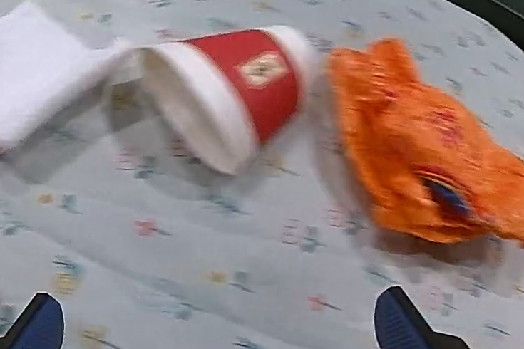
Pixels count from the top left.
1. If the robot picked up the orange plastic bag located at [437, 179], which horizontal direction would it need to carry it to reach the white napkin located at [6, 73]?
left
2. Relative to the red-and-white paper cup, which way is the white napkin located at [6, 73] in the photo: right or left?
left
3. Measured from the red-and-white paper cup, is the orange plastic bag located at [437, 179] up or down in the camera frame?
down
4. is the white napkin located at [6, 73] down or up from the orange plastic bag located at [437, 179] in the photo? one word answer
up
